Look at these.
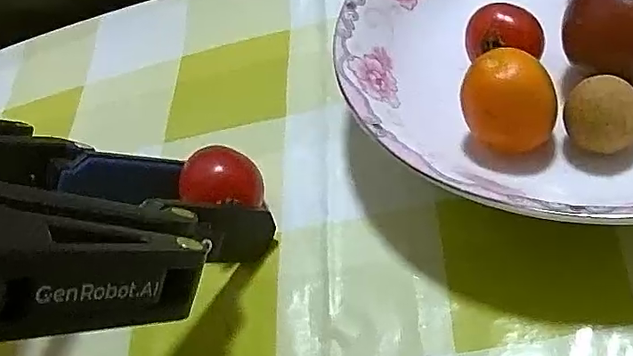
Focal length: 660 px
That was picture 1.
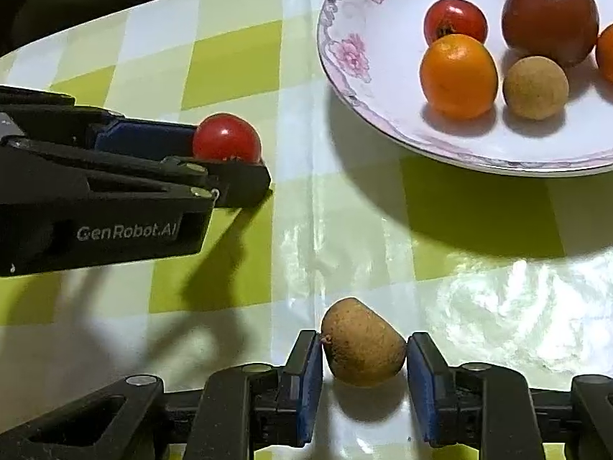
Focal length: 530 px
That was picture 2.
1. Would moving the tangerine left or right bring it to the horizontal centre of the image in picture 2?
left
